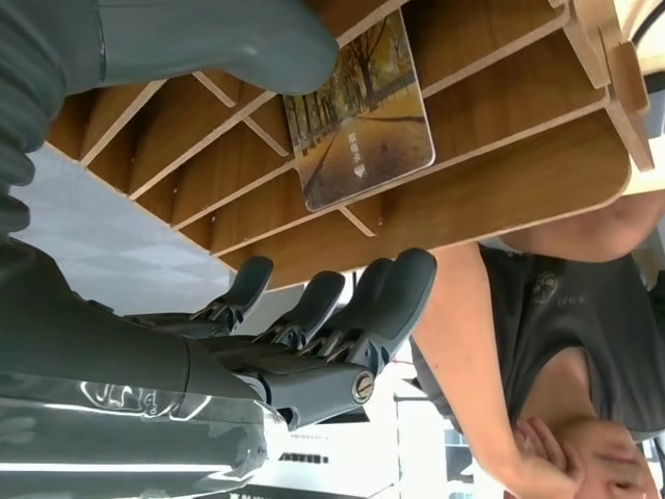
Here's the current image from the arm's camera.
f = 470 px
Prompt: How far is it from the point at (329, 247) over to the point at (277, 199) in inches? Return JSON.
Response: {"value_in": 1.3}

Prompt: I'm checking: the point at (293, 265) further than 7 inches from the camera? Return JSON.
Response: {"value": true}

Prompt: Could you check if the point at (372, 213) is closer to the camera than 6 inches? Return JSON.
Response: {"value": false}

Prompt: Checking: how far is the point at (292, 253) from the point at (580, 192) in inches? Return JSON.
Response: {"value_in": 5.3}

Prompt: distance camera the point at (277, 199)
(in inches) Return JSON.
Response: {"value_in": 8.2}

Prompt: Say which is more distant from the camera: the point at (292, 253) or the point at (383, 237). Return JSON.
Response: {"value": "point at (292, 253)"}

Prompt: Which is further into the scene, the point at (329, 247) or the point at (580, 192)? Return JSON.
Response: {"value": "point at (329, 247)"}

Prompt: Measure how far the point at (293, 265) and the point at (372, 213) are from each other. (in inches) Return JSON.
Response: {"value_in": 2.3}

